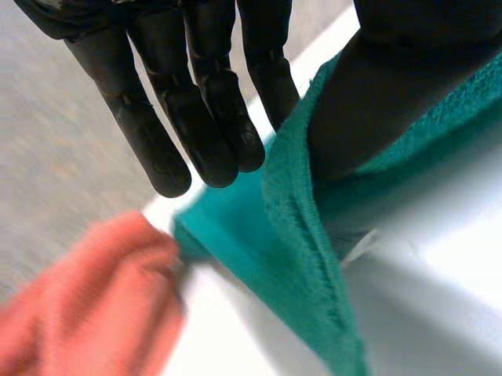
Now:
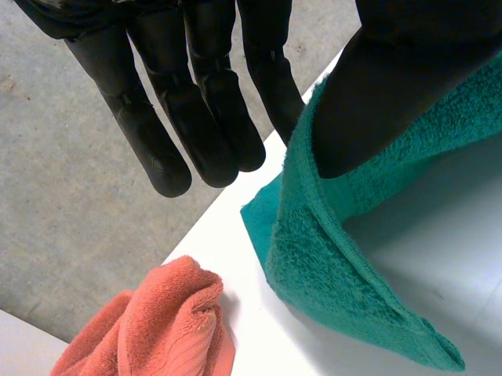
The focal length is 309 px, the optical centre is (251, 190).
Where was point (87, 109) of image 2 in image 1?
[43, 56]
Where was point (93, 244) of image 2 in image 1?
[39, 208]
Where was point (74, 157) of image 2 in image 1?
[24, 109]
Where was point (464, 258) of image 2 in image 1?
[445, 214]
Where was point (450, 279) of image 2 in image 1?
[429, 235]
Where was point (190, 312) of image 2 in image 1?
[135, 269]
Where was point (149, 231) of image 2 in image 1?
[105, 200]
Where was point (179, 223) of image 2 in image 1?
[139, 195]
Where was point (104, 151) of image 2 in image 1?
[60, 107]
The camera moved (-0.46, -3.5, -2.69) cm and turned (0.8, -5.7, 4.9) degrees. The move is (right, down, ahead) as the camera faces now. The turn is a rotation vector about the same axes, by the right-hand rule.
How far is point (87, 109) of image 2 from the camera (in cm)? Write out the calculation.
Match in image 1: (43, 56)
Lens distortion: small
With the camera's turn undone = (43, 56) rotated by (-0.8, 5.7, -4.9) degrees = (76, 85)
Shift in y = 85 − 109 = -24 px
Pixels from centre = 85 − 190 = -105 px
Depth = (focal length × move down − pixels from centre × move ahead) / shift = (309 × (-3.5) − (-105) × (-2.69)) / (-24) = (-1081.5 − 282.45) / (-24) = -1363.95 / (-24) = 56.8 cm
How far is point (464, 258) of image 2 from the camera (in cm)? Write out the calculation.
Match in image 1: (445, 214)
Lens distortion: small
With the camera's turn undone = (445, 214) rotated by (-0.8, 5.7, -4.9) degrees = (493, 201)
Shift in y = 201 − 258 = -57 px
Pixels from centre = 201 − 190 = 11 px
Depth = (focal length × move down − pixels from centre × move ahead) / shift = (309 × (-3.5) − 11 × (-2.69)) / (-57) = (-1081.5 − (-29.59)) / (-57) = -1051.91 / (-57) = 18.5 cm
